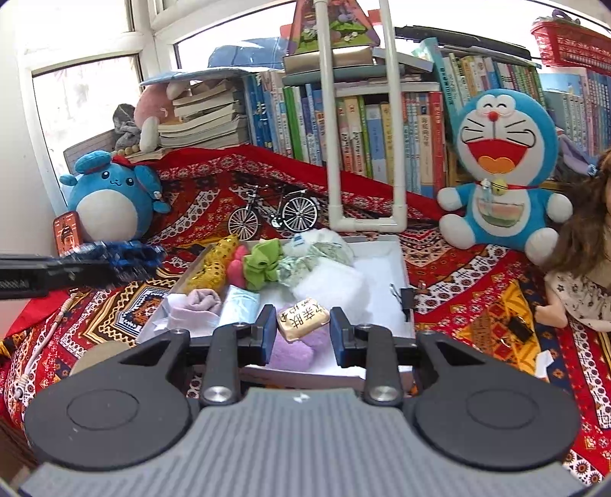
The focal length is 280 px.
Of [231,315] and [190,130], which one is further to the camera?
[190,130]

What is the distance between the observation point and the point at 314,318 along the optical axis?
139 mm

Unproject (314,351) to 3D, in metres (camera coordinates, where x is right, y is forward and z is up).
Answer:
(0.012, 0.258, -0.103)

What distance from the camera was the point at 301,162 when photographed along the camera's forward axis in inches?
19.59

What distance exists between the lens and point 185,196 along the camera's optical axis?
1.866 ft

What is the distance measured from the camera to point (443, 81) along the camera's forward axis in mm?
385

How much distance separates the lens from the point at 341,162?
51.7 cm

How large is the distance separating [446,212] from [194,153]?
0.468m

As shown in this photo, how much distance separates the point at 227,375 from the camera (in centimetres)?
6.3

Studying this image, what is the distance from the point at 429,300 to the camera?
0.313 meters

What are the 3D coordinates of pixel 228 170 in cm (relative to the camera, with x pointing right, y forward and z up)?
(-13.5, 50.5, 13.5)

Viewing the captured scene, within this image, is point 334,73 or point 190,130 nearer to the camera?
point 334,73

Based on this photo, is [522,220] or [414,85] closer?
[522,220]

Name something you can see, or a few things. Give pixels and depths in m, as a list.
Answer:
- gold sequin pouch (215, 263): 0.369 m
- white tray (385, 247): 0.399 m

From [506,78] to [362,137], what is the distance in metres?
0.316

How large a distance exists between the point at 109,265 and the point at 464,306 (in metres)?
0.360

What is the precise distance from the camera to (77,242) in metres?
0.439

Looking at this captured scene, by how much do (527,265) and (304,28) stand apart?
0.570 metres
